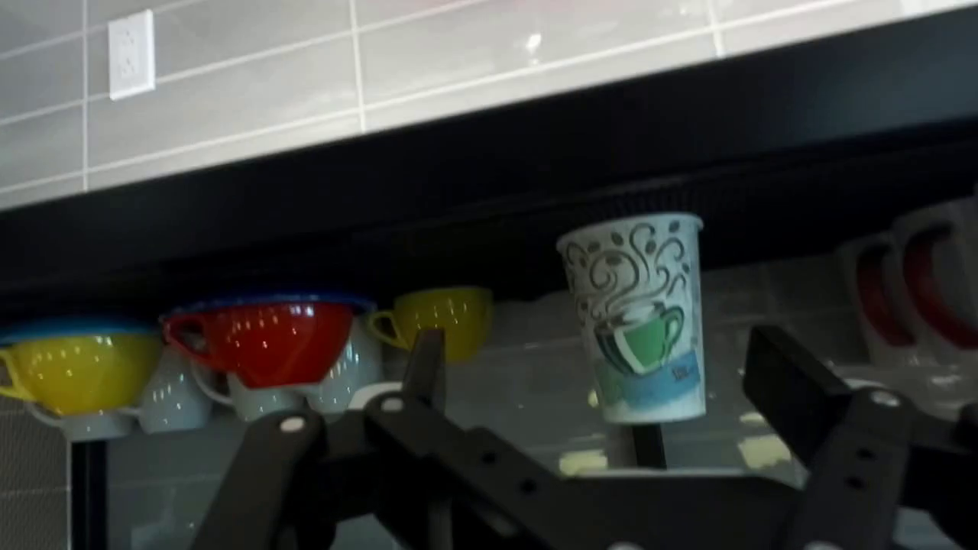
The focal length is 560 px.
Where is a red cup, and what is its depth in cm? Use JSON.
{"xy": [276, 344], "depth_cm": 34.5}
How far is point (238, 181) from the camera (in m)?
0.289
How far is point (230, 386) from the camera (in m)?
0.565
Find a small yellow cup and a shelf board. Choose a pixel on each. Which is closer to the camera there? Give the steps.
Small yellow cup: pixel (458, 318), depth ≈ 49.4 cm
Shelf board: pixel (458, 180), depth ≈ 26.3 cm
Depths: 26.3 < 49.4
Closer: shelf board
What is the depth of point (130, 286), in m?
0.332
